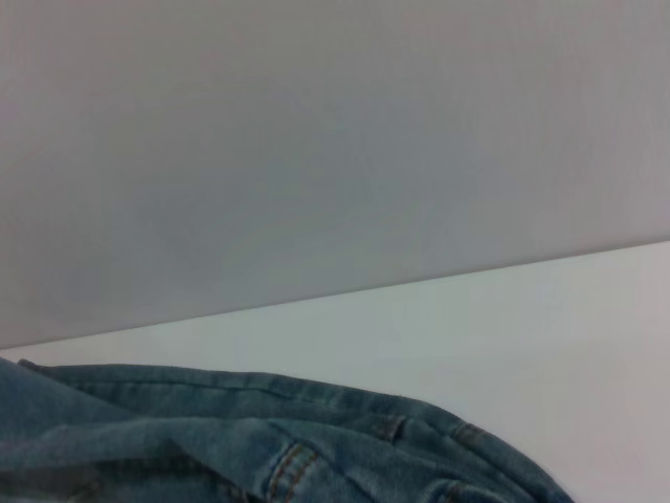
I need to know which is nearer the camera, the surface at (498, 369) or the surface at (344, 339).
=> The surface at (498, 369), I think.
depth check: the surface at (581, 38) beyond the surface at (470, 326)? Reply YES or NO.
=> NO
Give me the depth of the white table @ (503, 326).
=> The depth is 34.3 cm.
